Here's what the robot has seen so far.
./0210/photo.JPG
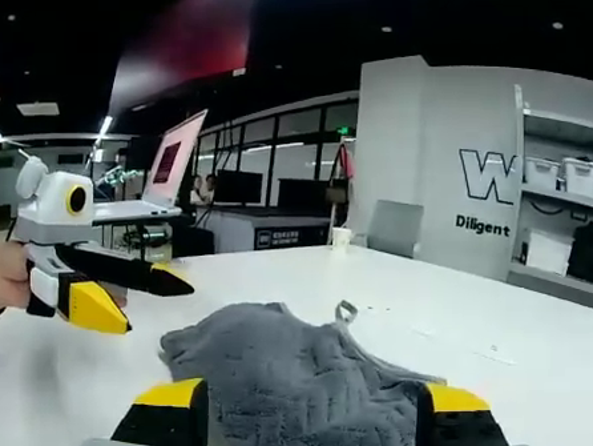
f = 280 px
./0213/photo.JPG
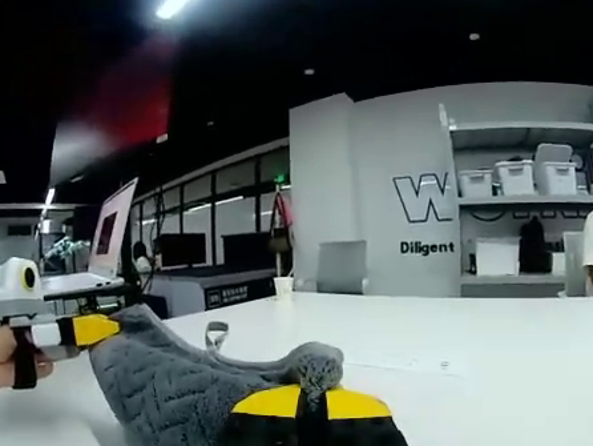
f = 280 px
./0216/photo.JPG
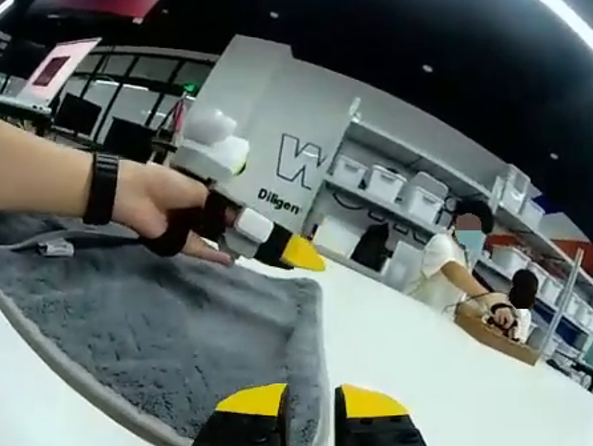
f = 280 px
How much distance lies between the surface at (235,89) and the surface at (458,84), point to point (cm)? 225.6
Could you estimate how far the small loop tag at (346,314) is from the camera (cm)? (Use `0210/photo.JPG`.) 27.4
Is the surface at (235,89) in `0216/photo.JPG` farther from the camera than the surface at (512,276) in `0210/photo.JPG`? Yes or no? yes
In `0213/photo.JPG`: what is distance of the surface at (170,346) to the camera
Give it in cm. 20.4
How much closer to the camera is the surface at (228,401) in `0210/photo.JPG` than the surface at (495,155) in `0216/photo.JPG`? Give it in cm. 259.5
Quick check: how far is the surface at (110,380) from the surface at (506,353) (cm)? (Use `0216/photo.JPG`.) 108.0
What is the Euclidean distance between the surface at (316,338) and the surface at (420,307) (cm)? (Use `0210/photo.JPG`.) 34.3
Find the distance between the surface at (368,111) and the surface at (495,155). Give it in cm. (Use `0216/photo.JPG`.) 165.7
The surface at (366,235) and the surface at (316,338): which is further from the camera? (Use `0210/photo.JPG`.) surface at (366,235)
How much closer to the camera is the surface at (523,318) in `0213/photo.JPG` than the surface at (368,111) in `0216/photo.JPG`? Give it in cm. 237.3
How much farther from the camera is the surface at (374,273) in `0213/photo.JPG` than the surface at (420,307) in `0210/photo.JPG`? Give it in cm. 220.9
